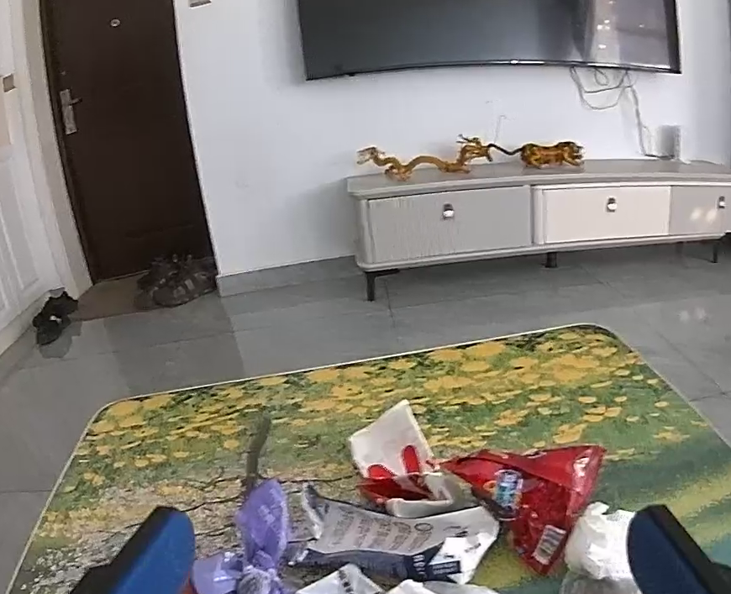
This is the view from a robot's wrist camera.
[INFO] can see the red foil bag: yes
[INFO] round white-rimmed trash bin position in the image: not in frame
